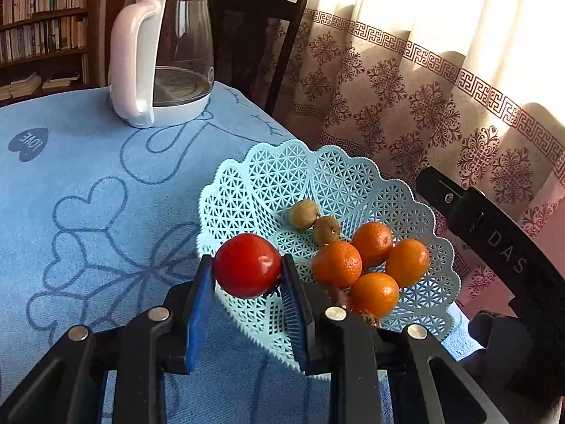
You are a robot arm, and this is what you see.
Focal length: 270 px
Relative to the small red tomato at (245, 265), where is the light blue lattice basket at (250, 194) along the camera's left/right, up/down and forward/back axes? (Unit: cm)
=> Right by 0.4 cm / up by 2.7 cm / forward by 12.7 cm.
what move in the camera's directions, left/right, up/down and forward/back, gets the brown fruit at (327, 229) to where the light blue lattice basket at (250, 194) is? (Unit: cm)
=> Left by 6.4 cm / up by 2.8 cm / forward by 1.3 cm.
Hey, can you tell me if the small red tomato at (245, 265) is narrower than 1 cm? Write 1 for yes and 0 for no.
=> 0
